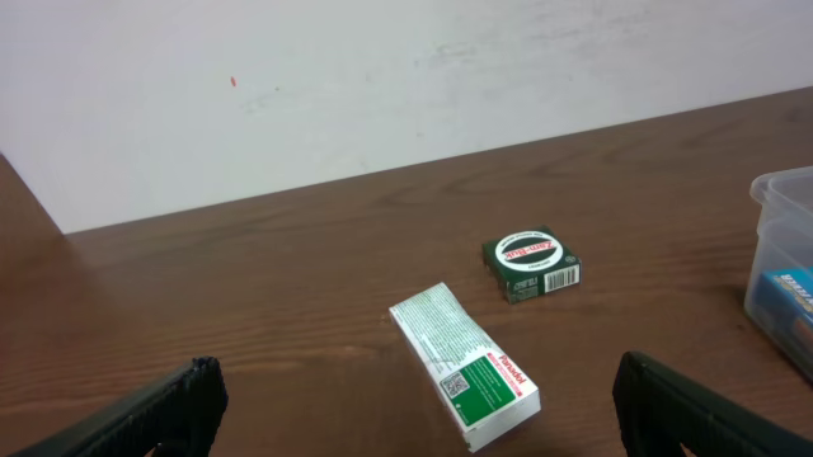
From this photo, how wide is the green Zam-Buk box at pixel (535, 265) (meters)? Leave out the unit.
0.064
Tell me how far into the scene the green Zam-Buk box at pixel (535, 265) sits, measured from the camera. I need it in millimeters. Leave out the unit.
335
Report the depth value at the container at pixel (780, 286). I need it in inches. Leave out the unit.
9.6
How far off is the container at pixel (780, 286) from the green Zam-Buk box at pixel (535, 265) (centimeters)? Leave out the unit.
15.0
